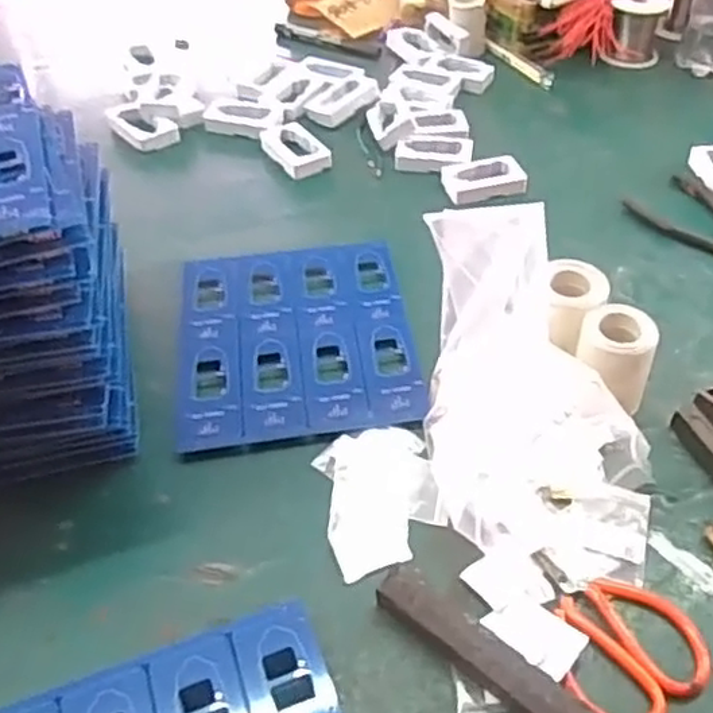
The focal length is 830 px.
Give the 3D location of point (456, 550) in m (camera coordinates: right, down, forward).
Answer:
(0.058, 0.112, 0.479)

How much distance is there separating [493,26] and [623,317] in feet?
1.651

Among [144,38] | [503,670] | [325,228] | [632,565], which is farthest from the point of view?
[144,38]

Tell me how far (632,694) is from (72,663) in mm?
288

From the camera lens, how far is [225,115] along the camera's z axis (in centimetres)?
80.8

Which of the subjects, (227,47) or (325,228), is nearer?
(325,228)

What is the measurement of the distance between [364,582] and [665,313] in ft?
1.013

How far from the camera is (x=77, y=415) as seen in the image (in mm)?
500

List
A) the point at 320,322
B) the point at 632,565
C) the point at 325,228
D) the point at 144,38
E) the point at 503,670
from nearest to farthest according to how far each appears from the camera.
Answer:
1. the point at 503,670
2. the point at 632,565
3. the point at 320,322
4. the point at 325,228
5. the point at 144,38

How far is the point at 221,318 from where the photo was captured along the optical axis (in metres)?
0.614

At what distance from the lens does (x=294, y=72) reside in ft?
2.845

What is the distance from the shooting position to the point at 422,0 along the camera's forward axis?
918mm

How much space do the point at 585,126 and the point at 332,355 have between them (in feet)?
1.328

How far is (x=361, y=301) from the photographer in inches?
24.44

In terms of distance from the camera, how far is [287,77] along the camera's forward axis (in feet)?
2.803

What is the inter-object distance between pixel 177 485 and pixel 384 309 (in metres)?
0.195

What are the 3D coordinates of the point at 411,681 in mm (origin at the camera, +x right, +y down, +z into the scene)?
(29, 166, 428)

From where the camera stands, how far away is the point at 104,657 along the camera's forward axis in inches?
17.75

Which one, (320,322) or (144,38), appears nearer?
(320,322)

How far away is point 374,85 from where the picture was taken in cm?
83.0

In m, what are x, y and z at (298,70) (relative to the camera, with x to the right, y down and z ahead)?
(-0.060, -0.299, 0.869)

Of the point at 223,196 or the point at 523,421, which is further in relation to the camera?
the point at 223,196

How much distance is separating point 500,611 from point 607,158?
479mm
